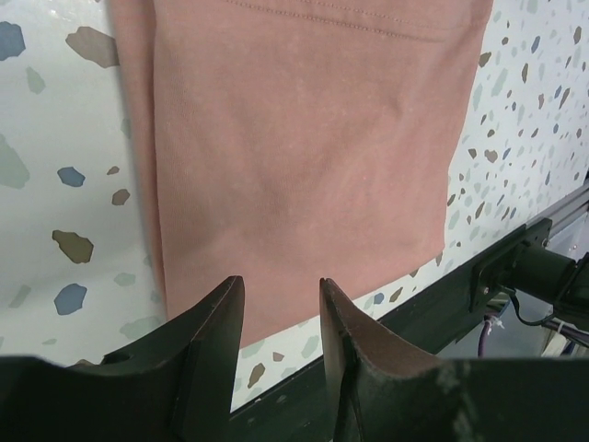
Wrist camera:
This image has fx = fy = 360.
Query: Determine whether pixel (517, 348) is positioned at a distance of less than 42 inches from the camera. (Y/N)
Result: Y
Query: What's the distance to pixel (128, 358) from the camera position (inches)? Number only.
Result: 2.7
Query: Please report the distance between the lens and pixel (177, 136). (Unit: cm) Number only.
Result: 14.9
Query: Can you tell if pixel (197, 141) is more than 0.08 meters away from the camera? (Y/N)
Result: Y
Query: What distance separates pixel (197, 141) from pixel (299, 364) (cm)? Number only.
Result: 20.1
